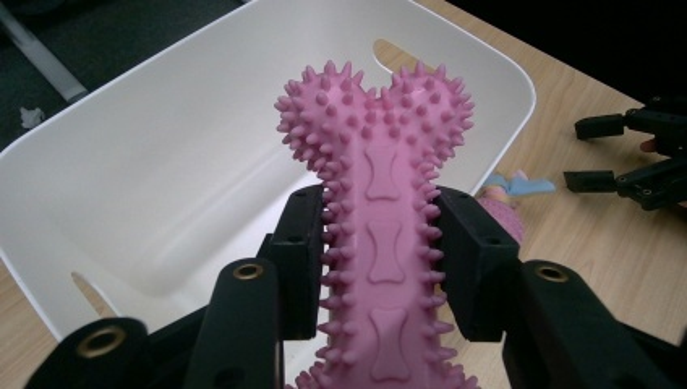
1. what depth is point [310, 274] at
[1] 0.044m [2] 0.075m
2
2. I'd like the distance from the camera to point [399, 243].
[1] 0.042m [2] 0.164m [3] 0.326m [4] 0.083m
4
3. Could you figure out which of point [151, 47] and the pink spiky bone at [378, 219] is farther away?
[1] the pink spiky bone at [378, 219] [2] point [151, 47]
2
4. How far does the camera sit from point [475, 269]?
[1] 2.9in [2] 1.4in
1
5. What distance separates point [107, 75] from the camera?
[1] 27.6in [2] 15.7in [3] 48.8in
3
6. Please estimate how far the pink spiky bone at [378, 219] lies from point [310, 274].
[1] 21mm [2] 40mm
1
